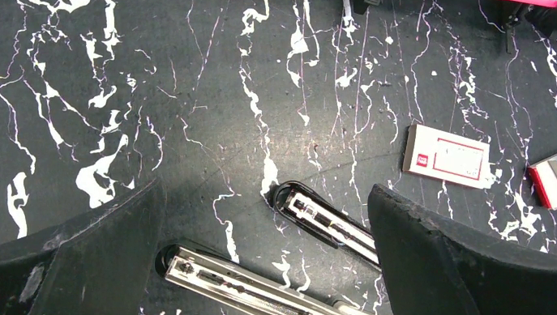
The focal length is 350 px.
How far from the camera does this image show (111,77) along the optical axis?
0.836 ft

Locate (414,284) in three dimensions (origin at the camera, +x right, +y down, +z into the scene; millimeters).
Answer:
(40, 37, 104)

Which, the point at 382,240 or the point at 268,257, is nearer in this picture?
the point at 382,240

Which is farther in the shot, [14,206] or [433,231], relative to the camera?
[14,206]

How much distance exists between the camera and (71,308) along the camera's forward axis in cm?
8.1

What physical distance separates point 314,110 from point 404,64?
0.090 m

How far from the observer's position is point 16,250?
7.6cm

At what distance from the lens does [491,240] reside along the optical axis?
0.288 ft

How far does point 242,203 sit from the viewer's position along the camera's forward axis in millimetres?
266

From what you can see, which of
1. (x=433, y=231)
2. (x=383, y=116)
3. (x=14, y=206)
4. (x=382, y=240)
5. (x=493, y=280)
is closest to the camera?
(x=493, y=280)

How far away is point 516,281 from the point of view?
61 millimetres

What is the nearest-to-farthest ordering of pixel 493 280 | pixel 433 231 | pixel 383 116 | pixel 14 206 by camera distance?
pixel 493 280 → pixel 433 231 → pixel 14 206 → pixel 383 116

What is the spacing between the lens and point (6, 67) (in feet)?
0.793

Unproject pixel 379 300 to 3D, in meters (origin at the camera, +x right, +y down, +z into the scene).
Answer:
(0.079, 0.113, 0.281)

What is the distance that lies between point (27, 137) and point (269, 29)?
197 millimetres

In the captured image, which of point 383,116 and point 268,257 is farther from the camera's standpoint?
point 383,116

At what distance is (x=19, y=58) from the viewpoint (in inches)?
9.59

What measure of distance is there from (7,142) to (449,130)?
344 mm

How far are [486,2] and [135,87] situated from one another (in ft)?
1.036

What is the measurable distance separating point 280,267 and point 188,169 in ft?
0.333

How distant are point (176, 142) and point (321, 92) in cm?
12.1

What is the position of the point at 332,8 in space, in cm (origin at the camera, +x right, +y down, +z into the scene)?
(4.5, -12.5, 29.1)

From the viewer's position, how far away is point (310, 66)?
28.4 cm
